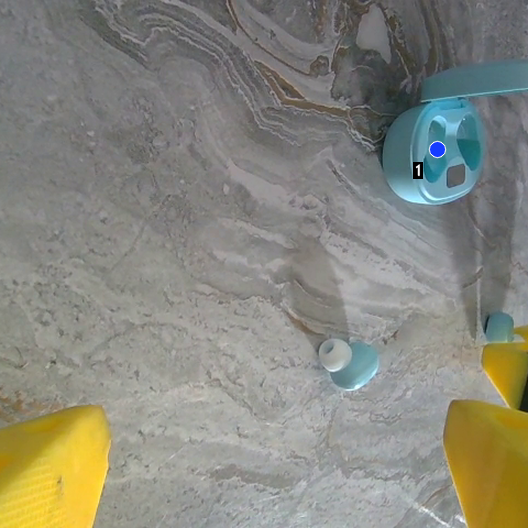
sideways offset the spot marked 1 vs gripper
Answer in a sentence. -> The lateral move that lines the hand up with the spot marked 1 is 0.065 m to the right.
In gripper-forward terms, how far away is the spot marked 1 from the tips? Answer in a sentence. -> Along where the gripper points, the separation between its tips and the spot marked 1 is 0.107 m.
